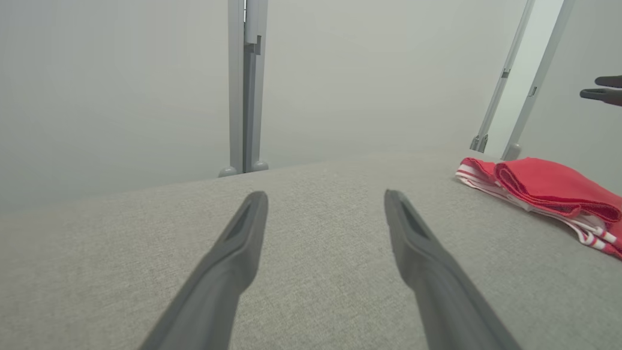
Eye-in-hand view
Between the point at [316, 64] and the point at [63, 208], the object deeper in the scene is the point at [316, 64].
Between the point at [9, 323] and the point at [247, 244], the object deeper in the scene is the point at [9, 323].
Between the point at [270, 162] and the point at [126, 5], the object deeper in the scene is the point at [270, 162].
